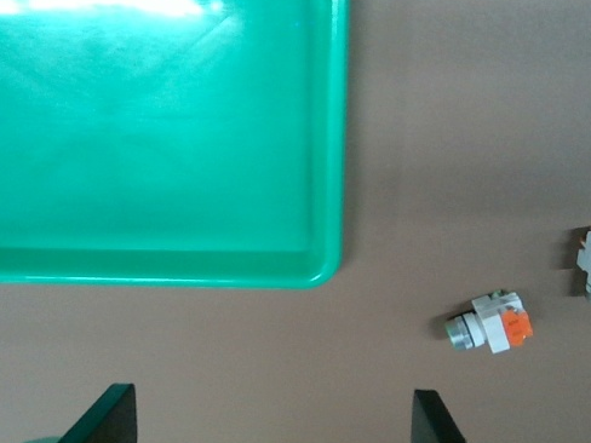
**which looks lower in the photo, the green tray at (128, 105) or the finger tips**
the finger tips

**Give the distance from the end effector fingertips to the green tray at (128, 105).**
about 25.4 centimeters

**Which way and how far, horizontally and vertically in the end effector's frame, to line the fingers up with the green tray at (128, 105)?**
left by 11.4 centimeters, up by 14.1 centimeters

